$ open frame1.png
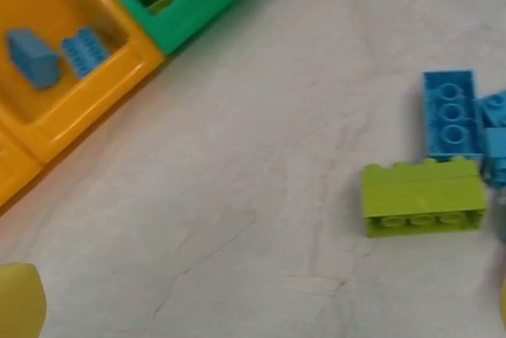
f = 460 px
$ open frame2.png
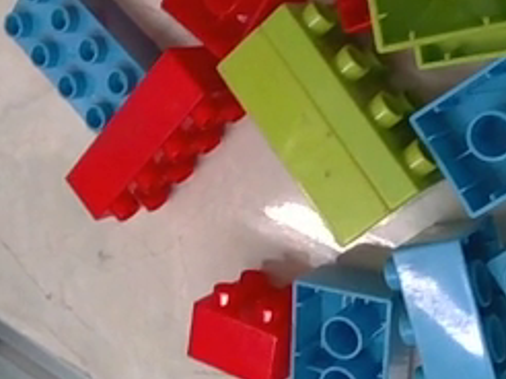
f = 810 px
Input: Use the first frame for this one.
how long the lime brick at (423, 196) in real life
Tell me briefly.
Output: Estimated 6.4 centimetres.
